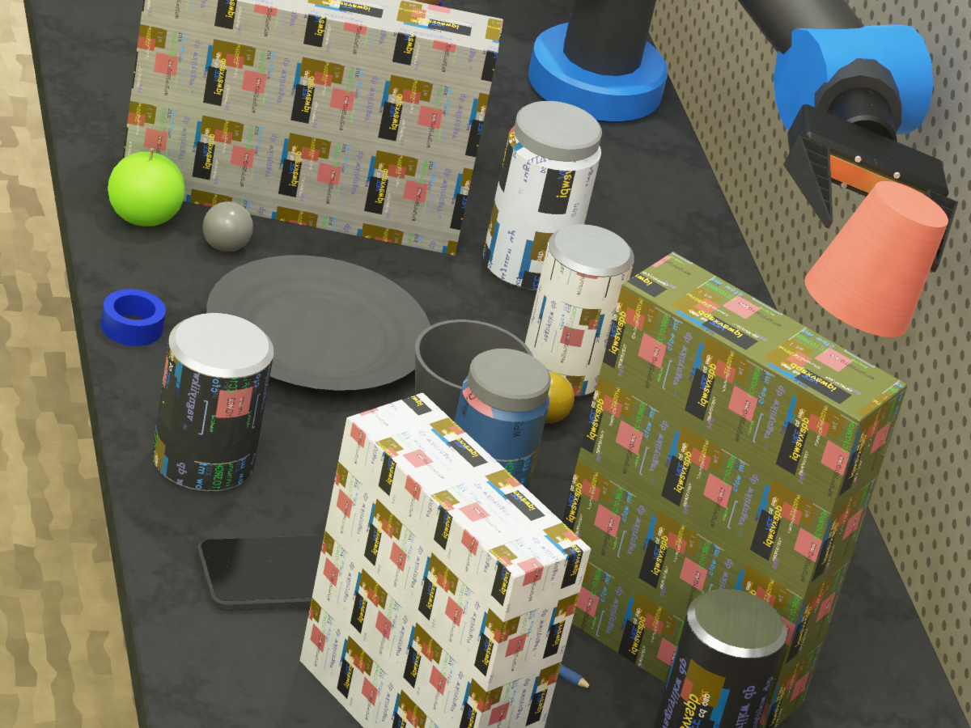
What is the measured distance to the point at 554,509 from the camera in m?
2.22

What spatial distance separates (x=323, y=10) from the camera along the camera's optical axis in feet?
7.73

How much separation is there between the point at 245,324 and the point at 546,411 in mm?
225

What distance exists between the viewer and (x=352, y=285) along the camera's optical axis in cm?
238.3

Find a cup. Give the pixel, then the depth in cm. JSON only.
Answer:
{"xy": [879, 260], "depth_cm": 223.6}

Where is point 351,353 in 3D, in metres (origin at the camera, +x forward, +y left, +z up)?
(2.323, 0.103, 0.008)

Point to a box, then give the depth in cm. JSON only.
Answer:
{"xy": [438, 581], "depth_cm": 188.3}

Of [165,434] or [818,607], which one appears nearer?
[818,607]

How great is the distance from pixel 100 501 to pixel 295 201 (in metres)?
0.77

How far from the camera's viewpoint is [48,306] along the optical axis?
3.38m

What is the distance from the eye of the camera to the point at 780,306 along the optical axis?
2.96 m

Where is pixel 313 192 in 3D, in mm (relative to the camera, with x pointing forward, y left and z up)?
(2440, 138, 138)

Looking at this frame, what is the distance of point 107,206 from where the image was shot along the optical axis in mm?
2431

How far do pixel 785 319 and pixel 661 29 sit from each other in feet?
4.60

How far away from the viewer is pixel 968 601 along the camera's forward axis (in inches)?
99.42

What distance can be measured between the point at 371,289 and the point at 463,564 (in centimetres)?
56.0

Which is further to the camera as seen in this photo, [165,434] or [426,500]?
[165,434]

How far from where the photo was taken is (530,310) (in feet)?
7.94

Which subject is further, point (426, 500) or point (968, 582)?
point (968, 582)
